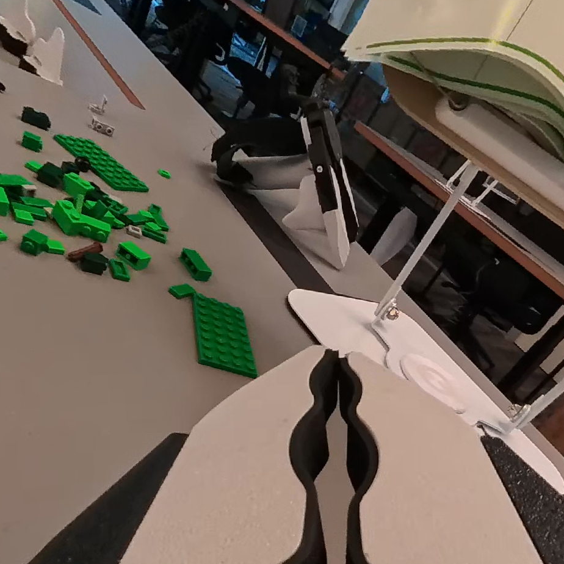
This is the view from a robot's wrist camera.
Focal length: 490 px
- What margin of depth does the surface at 49,189 have over the surface at 65,282? Roughly is fine. Tell me briefly.
- Something like 8 centimetres.
- What margin of depth does the surface at 128,174 have over the surface at 61,231? Roughly is fine. Tell me briefly.
- Something like 11 centimetres.
- What margin of depth does the surface at 522,270 have over the surface at 199,508? Roughly is fine. Tell me briefly.
- Something like 151 centimetres.
- How much distance separates the camera from the surface at 422,133? Roughly is fine. Tell me briefly.
- Somewhere near 504 centimetres.
